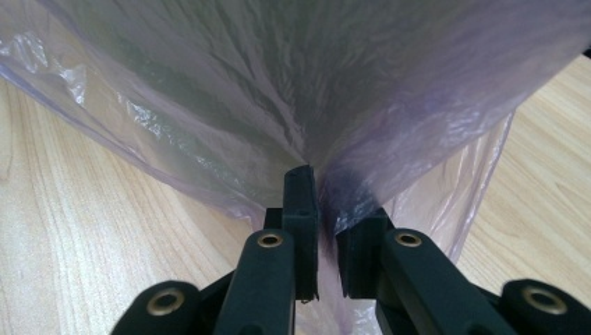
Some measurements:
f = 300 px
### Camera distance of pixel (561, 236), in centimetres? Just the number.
18.3

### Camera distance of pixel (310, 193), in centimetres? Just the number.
8.5

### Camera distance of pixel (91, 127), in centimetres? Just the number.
19.0

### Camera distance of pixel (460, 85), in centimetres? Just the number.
14.6

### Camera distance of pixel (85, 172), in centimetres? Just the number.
17.2

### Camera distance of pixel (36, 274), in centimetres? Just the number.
14.1

